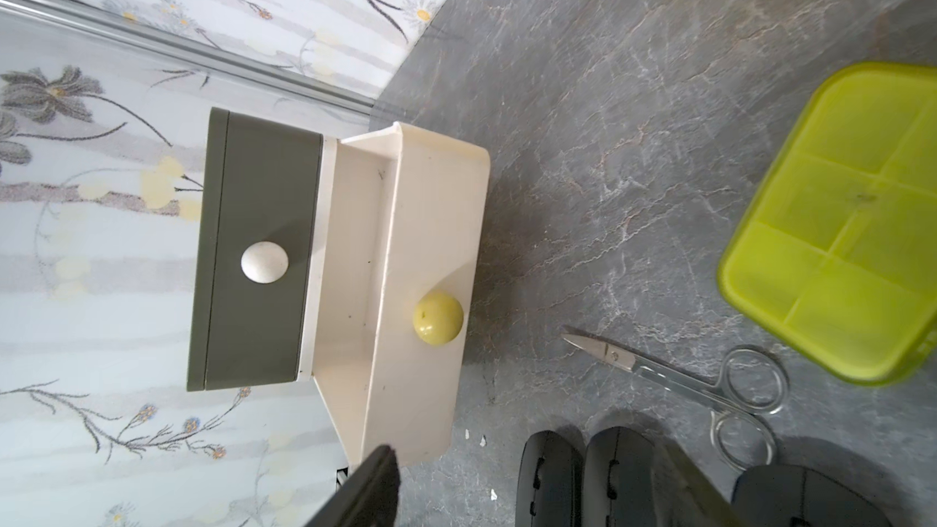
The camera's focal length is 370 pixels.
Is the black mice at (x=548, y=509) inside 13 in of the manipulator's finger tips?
Yes
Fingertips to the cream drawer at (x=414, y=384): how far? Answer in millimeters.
Approx. 138 mm
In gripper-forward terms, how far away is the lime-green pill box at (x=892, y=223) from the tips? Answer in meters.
Approx. 0.053 m
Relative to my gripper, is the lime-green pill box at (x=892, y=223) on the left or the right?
Right
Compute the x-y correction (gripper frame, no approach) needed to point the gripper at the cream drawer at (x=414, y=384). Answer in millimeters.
Left by 61 mm and down by 72 mm
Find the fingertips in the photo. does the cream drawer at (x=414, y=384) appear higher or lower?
Higher
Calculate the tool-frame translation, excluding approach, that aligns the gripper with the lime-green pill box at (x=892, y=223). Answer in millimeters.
Right by 123 mm and up by 42 mm
